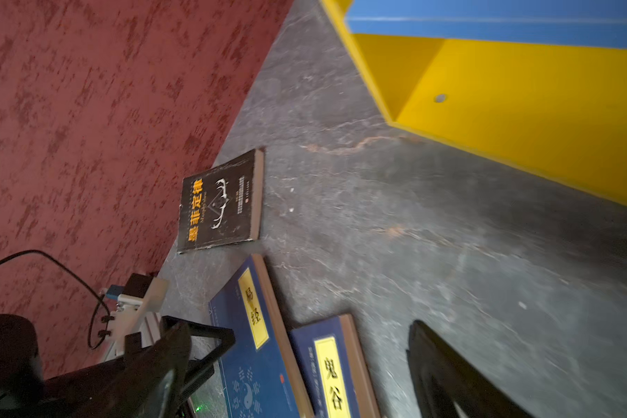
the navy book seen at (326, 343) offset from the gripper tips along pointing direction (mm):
94
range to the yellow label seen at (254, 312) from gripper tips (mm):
229
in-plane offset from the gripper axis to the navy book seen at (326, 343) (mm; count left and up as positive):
[-30, -138]
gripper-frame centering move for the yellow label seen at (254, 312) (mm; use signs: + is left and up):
[55, -164]
